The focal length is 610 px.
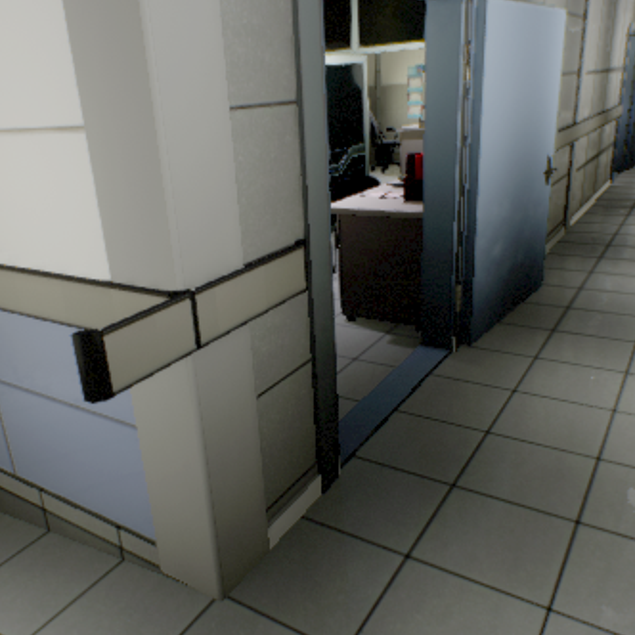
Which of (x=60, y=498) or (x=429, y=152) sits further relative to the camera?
(x=429, y=152)

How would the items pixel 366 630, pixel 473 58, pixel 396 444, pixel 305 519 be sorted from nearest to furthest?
pixel 366 630
pixel 305 519
pixel 396 444
pixel 473 58

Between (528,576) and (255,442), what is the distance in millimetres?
1080

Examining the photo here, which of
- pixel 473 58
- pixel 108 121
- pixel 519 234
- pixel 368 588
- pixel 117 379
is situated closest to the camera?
pixel 117 379

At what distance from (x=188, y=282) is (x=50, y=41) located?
0.79 metres

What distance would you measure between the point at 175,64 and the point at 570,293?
419 cm

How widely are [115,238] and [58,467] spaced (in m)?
1.21

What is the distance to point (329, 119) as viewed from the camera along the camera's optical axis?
7069 mm

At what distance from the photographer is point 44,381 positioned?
2.32m

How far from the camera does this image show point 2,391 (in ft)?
8.29

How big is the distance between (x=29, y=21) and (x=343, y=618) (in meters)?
2.10

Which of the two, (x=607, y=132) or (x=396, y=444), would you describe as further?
(x=607, y=132)

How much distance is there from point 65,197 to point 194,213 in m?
0.49

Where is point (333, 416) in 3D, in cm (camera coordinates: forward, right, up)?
(267, 6, -43)

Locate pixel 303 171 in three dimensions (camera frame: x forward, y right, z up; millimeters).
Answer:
(2205, -59, 523)

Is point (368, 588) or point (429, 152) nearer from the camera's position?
point (368, 588)

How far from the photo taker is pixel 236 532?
2.14 m

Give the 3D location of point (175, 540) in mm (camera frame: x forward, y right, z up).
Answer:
(2157, -518, -802)

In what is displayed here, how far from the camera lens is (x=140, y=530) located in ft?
7.59

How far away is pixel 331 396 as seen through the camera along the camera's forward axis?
2625 mm

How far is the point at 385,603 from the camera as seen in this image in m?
2.11

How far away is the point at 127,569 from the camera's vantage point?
2.36m

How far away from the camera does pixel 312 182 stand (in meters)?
2.25
